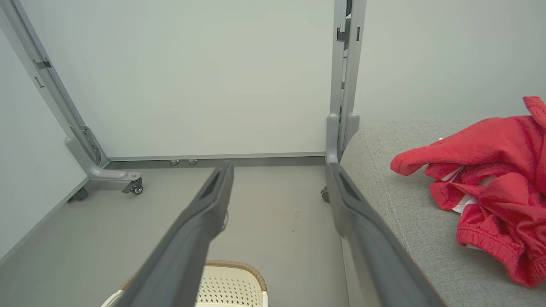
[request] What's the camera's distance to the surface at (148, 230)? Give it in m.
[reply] The surface at (148, 230) sits about 0.757 metres away.
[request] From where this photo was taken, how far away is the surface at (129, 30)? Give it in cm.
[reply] Roughly 69.2 centimetres.
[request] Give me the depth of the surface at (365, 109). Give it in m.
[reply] Looks like 0.778 metres.
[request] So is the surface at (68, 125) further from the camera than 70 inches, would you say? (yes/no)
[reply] No
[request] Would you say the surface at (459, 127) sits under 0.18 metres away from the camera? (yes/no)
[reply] No
